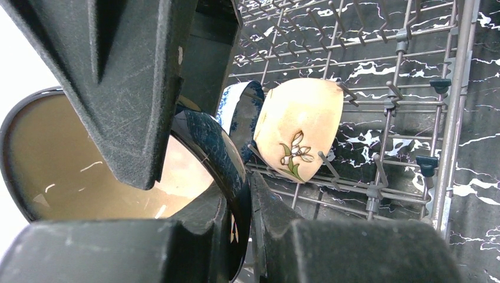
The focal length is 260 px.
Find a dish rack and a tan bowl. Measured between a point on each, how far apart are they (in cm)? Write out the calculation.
Dish rack: at (388, 46), depth ≈ 34.2 cm
Tan bowl: at (301, 113), depth ≈ 23.5 cm
Gap across the image ≈ 17.6 cm
Depth gap = 34.2 − 23.5 = 10.7 cm
Distance = √(gap across the image² + depth gap²) = √(17.6² + 10.7²) = 20.6 cm
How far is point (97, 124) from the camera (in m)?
0.080
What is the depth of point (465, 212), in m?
0.241
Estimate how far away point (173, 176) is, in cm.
16.6
